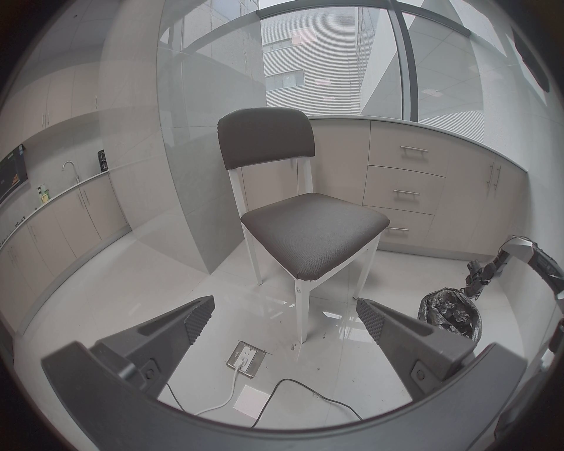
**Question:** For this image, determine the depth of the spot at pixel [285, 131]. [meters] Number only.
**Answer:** 0.513

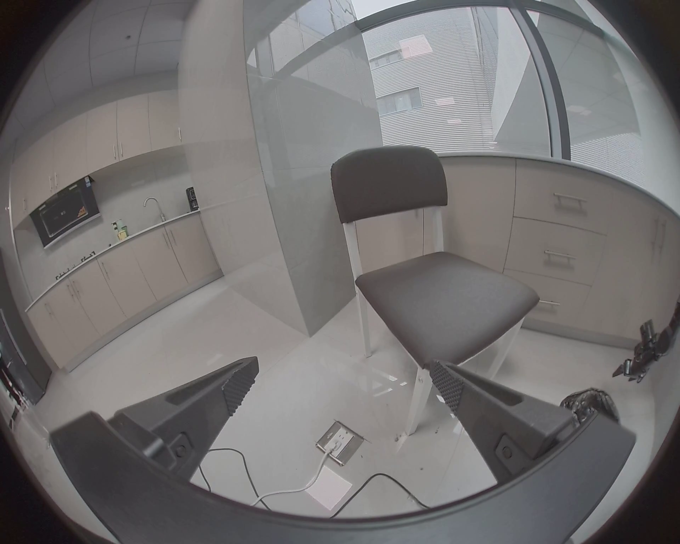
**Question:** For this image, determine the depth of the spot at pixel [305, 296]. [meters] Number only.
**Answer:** 0.856

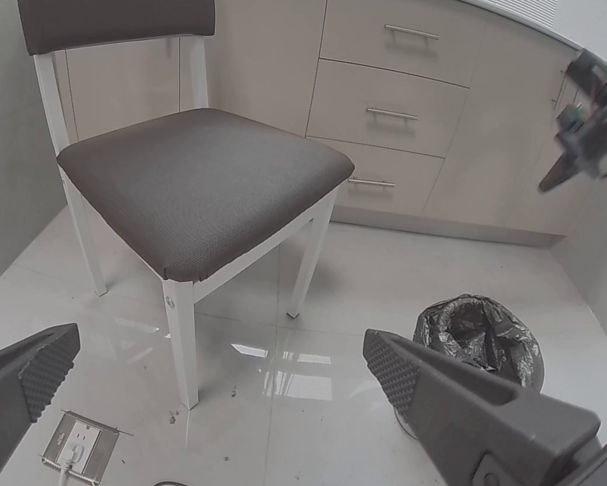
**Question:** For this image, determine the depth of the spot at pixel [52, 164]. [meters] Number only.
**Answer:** 0.729

